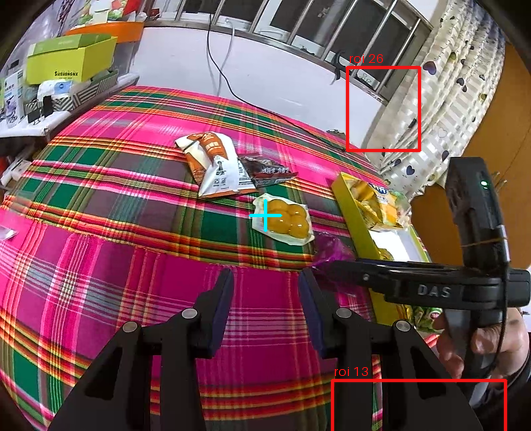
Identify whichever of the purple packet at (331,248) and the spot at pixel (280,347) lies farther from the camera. the purple packet at (331,248)
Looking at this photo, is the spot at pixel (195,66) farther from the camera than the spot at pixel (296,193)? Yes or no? yes
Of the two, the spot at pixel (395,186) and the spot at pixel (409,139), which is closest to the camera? the spot at pixel (409,139)
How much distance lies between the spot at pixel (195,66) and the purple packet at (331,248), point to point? 75.2cm
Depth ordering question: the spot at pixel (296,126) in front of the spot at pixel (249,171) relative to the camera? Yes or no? no
